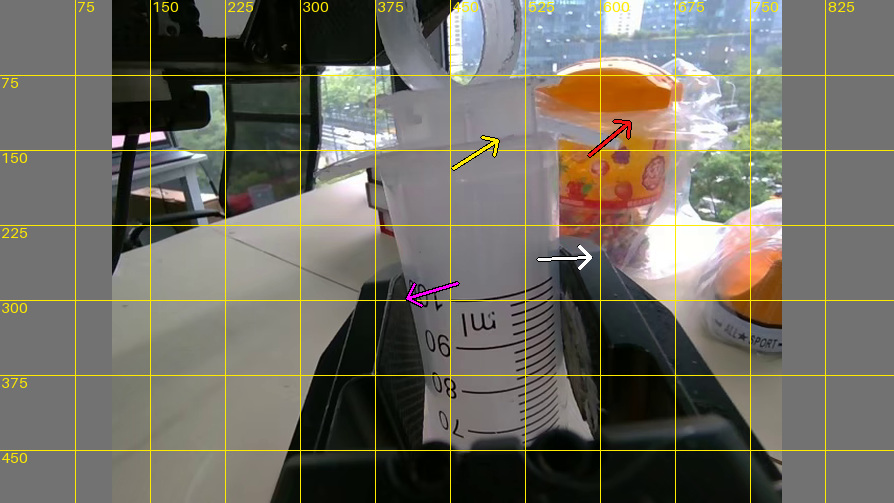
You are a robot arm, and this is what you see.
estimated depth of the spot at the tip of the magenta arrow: 90 mm.
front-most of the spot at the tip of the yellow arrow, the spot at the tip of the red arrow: The spot at the tip of the yellow arrow.
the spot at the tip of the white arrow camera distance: 81 mm.
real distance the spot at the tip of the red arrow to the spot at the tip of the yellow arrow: 366 mm.
